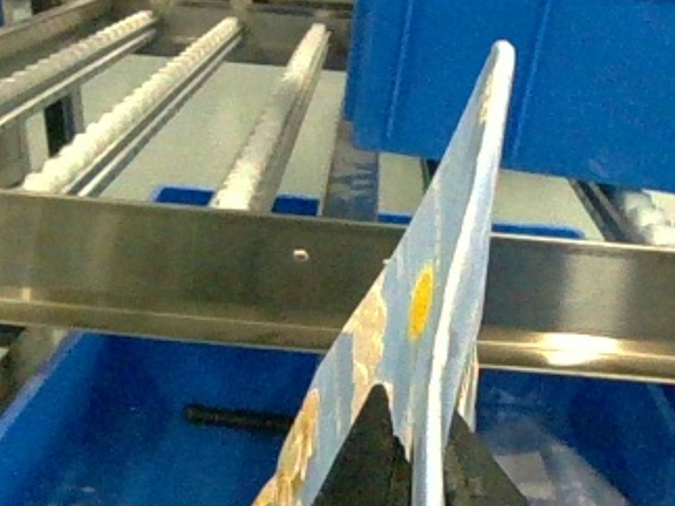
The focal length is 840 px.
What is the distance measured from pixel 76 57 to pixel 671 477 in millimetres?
899

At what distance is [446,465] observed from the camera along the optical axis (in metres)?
0.083

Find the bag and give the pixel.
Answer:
(454,241)

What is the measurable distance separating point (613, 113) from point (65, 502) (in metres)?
0.821

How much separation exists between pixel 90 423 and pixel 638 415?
749mm

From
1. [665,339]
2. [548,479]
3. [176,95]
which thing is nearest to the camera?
[665,339]

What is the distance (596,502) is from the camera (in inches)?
43.97

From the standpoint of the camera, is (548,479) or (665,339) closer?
(665,339)

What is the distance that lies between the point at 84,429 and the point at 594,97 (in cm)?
83.6

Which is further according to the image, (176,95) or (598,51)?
(176,95)

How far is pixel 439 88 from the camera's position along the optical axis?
65.3 cm

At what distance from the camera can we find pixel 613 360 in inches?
23.08

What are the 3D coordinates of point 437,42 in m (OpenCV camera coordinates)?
(0.077, -0.161, 0.635)

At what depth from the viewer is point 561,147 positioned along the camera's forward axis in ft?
2.193

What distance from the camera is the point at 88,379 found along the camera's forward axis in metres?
1.148

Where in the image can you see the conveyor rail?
(65, 251)

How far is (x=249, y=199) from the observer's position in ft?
2.106

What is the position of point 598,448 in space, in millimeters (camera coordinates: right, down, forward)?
(380, 284, 1224)

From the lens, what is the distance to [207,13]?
1348mm
